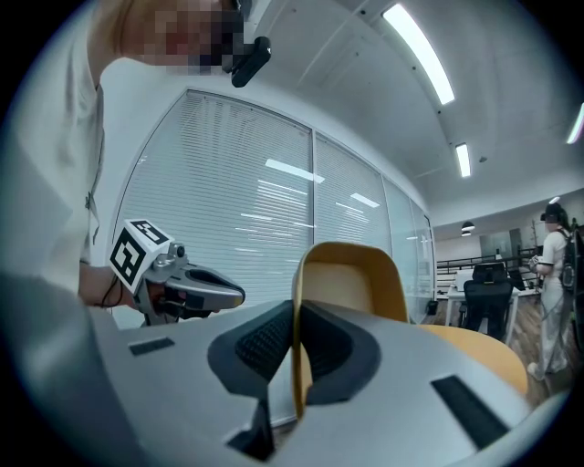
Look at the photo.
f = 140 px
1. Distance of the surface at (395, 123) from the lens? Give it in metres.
1.811 m
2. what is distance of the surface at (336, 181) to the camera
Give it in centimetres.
111.2 cm
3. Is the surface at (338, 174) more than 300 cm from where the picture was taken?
no
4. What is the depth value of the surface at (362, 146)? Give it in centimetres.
149.3 cm
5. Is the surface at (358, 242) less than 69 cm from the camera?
no
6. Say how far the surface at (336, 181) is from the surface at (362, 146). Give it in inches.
36.3 in
